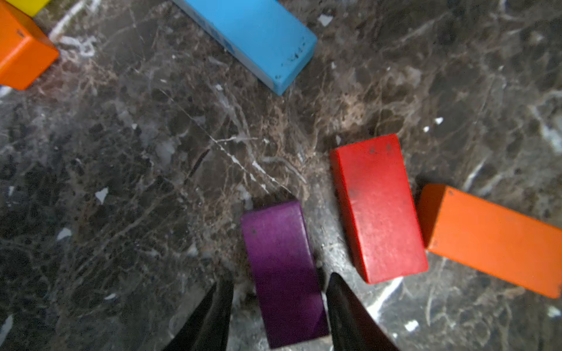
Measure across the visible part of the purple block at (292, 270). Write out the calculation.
Physical span ≈ 2.9 cm
Edges: (253, 281), (315, 265)
Span in pixels = sqrt((315 - 253)^2 + (281 - 265)^2) = 64 px
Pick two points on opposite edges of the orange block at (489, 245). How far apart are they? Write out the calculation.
Physical span ≈ 2.9 cm
Edges: (480, 271), (504, 207)
Span in pixels = sqrt((504 - 480)^2 + (271 - 207)^2) = 68 px
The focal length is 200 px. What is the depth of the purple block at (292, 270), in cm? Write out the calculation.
Depth = focal length * physical span / span in pixels = 200 * 2.9 / 64 = 9.1 cm
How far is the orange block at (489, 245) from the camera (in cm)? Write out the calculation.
Depth = focal length * physical span / span in pixels = 200 * 2.9 / 68 = 8.5 cm
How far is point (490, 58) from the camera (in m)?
0.105
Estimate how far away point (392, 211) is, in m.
0.089
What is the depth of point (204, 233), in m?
0.105
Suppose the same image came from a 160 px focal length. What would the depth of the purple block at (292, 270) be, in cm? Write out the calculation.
Depth = focal length * physical span / span in pixels = 160 * 2.9 / 64 = 7.2 cm
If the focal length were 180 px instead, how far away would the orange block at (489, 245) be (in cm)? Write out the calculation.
Depth = focal length * physical span / span in pixels = 180 * 2.9 / 68 = 7.7 cm
